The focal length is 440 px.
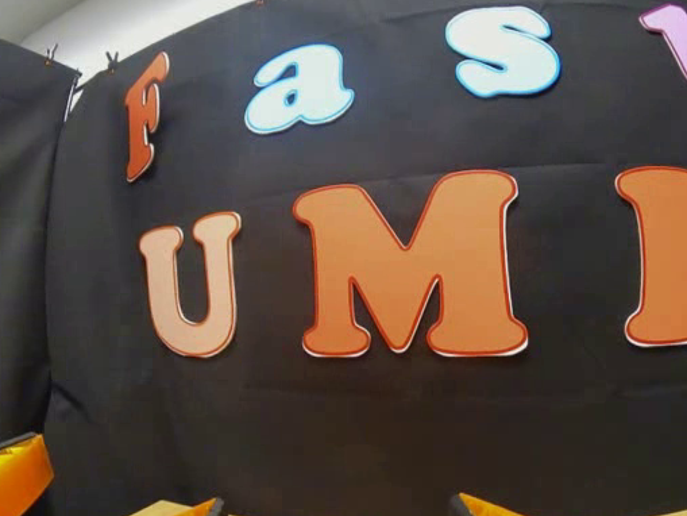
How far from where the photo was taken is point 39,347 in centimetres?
80.7

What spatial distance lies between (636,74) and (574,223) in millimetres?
382

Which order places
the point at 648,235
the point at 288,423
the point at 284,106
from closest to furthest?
the point at 648,235
the point at 288,423
the point at 284,106

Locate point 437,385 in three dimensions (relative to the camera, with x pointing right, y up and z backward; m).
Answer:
(0.156, -0.231, -0.665)

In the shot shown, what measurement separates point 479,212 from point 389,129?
23.3 centimetres

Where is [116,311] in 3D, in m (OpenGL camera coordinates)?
(-0.519, -0.125, -0.893)

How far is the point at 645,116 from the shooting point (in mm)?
592

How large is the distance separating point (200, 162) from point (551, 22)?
0.799 m

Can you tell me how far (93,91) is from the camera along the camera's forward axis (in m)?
0.995

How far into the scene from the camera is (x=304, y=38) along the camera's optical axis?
831 mm

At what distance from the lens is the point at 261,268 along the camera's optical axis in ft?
2.589

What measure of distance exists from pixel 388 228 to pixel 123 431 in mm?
757

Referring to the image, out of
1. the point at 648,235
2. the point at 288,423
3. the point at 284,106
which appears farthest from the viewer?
the point at 284,106

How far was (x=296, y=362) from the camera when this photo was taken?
29.39 inches

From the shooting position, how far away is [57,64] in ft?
3.125

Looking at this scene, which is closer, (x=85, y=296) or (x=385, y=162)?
(x=385, y=162)

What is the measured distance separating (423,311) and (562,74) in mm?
556

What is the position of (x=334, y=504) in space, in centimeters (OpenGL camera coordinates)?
(-1.4, -51.5, -68.7)

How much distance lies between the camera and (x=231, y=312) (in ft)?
2.626

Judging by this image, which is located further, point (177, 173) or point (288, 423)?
point (177, 173)

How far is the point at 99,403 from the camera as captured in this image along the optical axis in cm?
81.6

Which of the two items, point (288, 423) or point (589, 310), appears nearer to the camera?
point (589, 310)

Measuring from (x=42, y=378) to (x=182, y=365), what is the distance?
0.374 m
